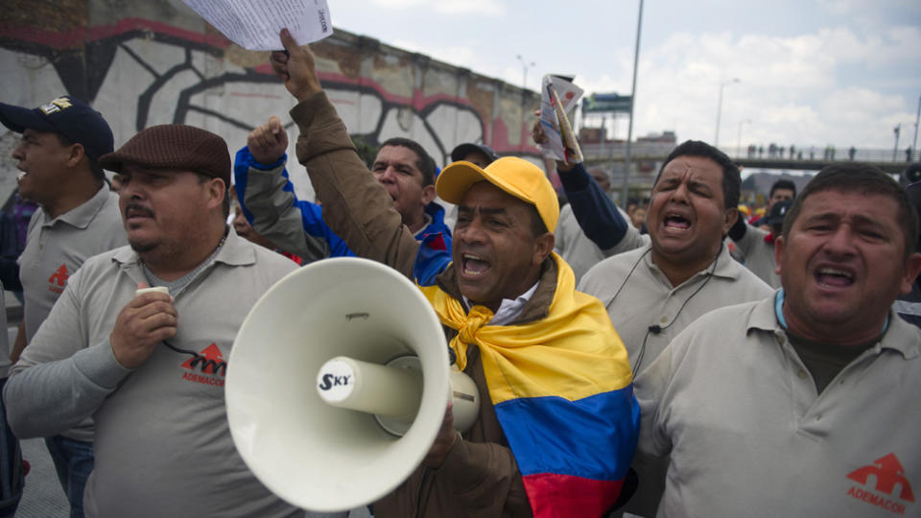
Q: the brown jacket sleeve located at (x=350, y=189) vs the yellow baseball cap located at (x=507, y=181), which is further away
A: brown jacket sleeve
